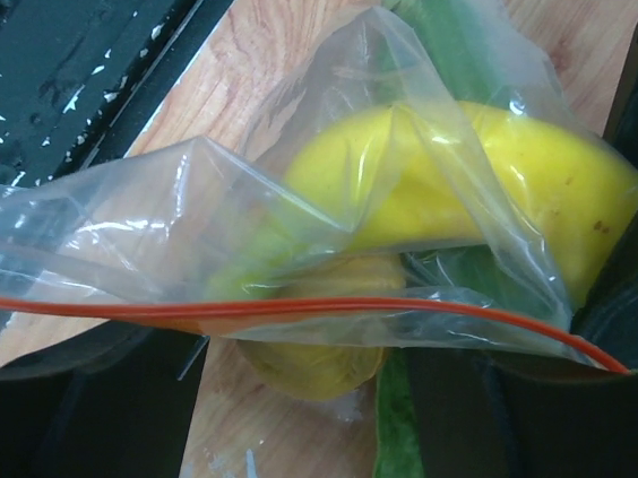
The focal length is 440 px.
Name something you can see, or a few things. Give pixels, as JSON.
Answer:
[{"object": "small yellow fruit", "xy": [317, 352]}]

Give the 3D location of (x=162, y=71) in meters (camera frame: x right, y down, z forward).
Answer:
(-0.055, -0.059, 0.152)

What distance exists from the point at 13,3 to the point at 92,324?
0.110 m

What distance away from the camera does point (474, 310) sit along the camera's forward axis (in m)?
0.099

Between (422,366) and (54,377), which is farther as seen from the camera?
(422,366)

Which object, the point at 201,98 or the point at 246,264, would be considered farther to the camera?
the point at 201,98

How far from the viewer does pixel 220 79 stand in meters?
0.155

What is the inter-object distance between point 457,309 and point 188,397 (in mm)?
76

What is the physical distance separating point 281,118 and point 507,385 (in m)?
0.110

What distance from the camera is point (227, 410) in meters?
0.168

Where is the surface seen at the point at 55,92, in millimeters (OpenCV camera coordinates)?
(-89, -50, 146)

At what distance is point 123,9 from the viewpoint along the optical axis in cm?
14.7

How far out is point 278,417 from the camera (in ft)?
0.562

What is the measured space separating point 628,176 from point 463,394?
0.199ft

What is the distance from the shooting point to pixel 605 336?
9.7 centimetres

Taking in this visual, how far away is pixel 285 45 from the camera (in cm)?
15.8

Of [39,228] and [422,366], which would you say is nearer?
[422,366]

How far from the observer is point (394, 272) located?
0.107 metres
